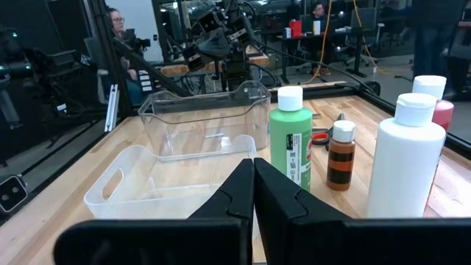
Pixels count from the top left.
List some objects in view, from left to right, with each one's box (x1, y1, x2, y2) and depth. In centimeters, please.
- green bottle: [269, 86, 312, 191], 25.1 cm
- red container: [288, 21, 302, 38], 397.6 cm
- office chair: [296, 15, 313, 72], 439.2 cm
- scissors: [311, 113, 344, 151], 49.5 cm
- brown bottle: [327, 121, 355, 191], 31.9 cm
- office chair: [344, 7, 385, 67], 438.9 cm
- white bottle: [366, 93, 446, 218], 20.4 cm
- office chair: [378, 17, 406, 47], 452.9 cm
- pink bottle: [412, 76, 454, 132], 24.4 cm
- red container: [432, 99, 454, 132], 24.5 cm

